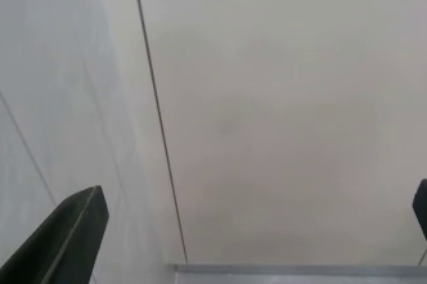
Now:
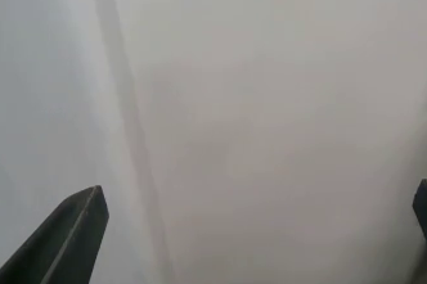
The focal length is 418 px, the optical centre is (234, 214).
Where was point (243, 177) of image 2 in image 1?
[265, 117]
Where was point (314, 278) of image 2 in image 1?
[334, 234]
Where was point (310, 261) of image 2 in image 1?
[331, 215]
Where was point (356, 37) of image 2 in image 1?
out of view
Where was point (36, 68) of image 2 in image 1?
out of view
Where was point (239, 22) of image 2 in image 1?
out of view
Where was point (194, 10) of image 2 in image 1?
out of view
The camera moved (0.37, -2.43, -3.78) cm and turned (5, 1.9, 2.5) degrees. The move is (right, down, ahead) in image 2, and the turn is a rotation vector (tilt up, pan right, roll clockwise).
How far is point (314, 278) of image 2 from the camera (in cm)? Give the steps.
Match in image 1: (334, 234)
Lens distortion: small
Corrected for the turn = (334, 234) rotated by (-5, -1.9, -2.5) degrees = (322, 266)
Shift in y = 266 - 278 = -12 px
Pixels from centre = 266 - 214 = 52 px
Depth = (focal length * move down - pixels from centre * move ahead) / shift = (418 * (-2.43) - 52 * (-3.78)) / (-12) = (-1015.74 - (-196.56)) / (-12) = -819.18 / (-12) = 68.3 cm
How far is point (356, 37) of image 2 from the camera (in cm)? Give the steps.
Match in image 1: out of view, so can't triangulate
Estimated depth ≈ 39.2 cm
